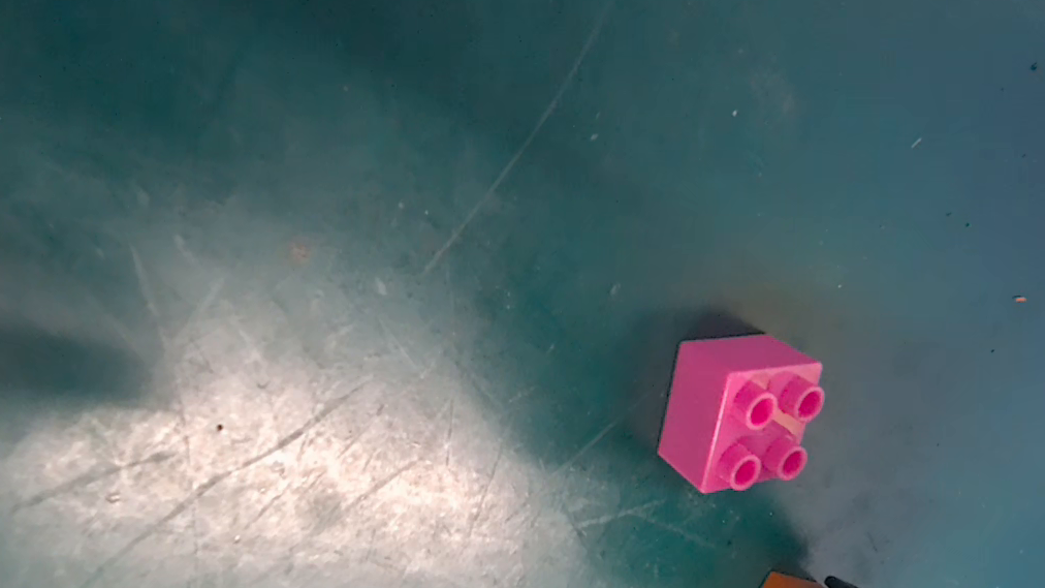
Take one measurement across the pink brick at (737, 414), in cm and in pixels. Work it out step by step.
True size ≈ 3.6 cm
Edges: (668, 399), (805, 430)
Apparent size = √((805 − 668)² + (430 − 399)²) = 140 px
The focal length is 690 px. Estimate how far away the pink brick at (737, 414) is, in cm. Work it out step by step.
Distance = focal length × true size / apparent size = 690 × 3.6 / 140 = 17.7 cm
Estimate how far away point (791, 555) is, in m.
0.24
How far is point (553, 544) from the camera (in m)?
0.18
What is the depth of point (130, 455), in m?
0.13
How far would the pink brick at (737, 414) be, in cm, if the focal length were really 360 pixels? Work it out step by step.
Distance = focal length × true size / apparent size = 360 × 3.6 / 140 = 9.3 cm
